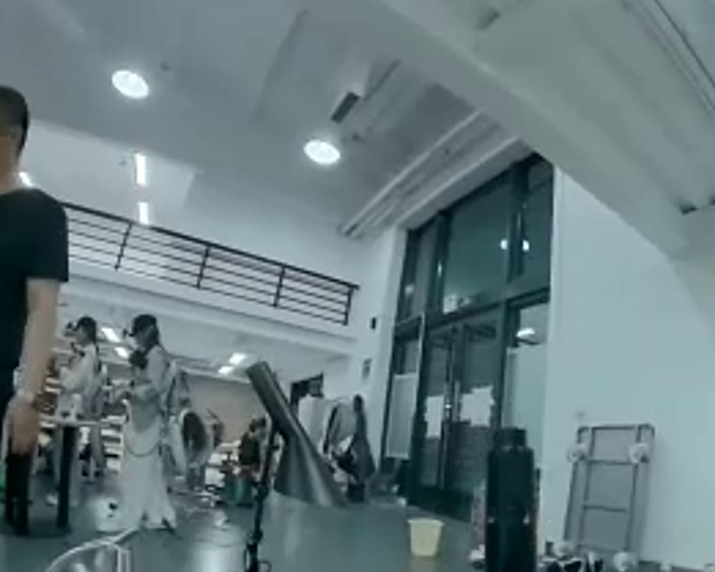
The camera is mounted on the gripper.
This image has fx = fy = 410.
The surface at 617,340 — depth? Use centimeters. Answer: It's roughly 250.3cm from the lens.
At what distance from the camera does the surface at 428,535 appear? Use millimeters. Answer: 2776mm or so.
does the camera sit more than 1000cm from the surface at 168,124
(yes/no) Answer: no
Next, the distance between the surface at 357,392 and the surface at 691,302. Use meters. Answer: About 4.293m.
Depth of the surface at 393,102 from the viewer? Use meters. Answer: The camera is 4.462m from the surface at 393,102.
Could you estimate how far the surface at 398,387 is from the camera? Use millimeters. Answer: Estimated at 5301mm.
